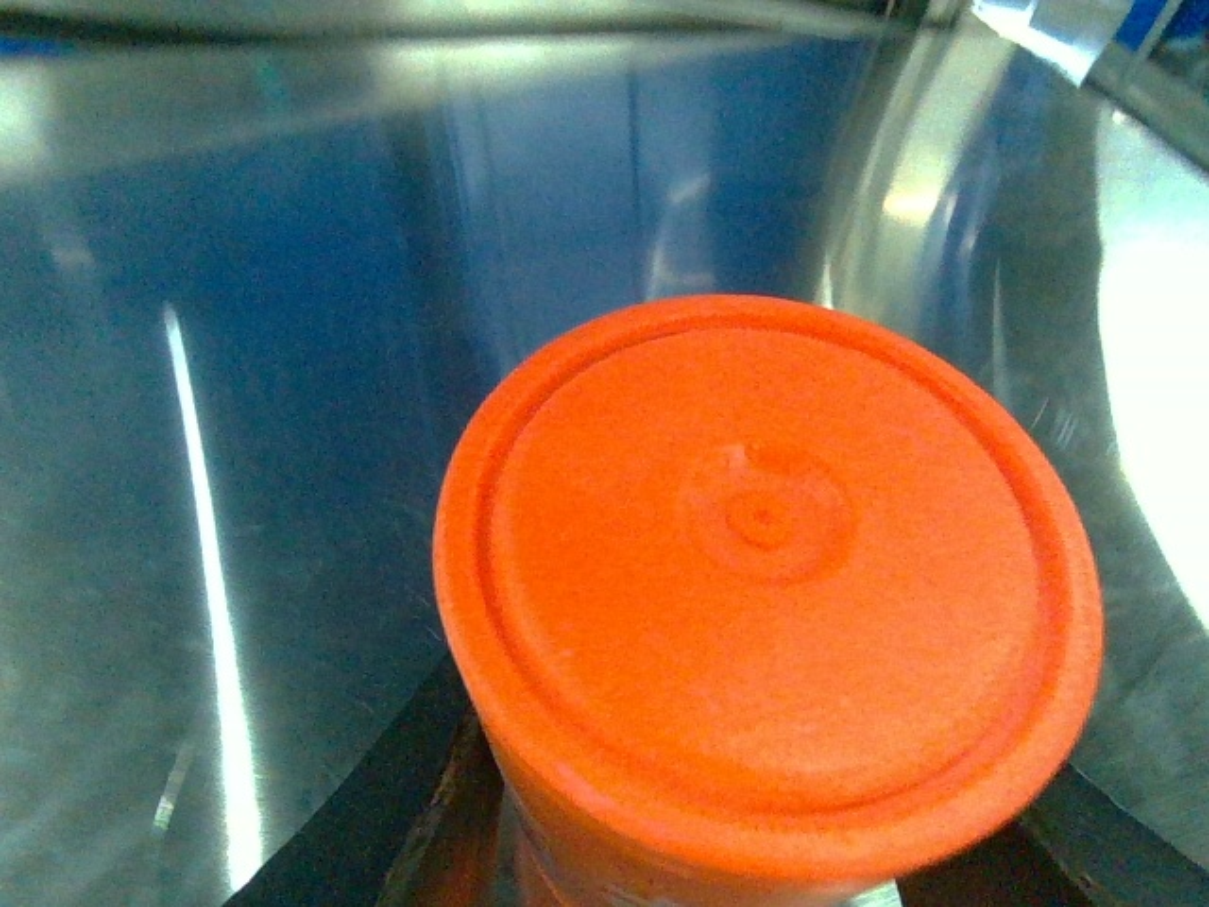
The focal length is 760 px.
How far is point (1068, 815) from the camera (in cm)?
6.5
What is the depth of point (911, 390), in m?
0.07
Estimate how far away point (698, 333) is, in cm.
6.9
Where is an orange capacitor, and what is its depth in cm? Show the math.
Position in the image: (764, 588)
Endpoints: (463, 683), (1073, 507)
Size in pixels = sqrt((1073 - 463)^2 + (683 - 507)^2) = 635 px
Actual size: about 5.1 cm
Distance = focal length * actual size / size in pixels = 760 * 5.1 / 635 = 6.1 cm
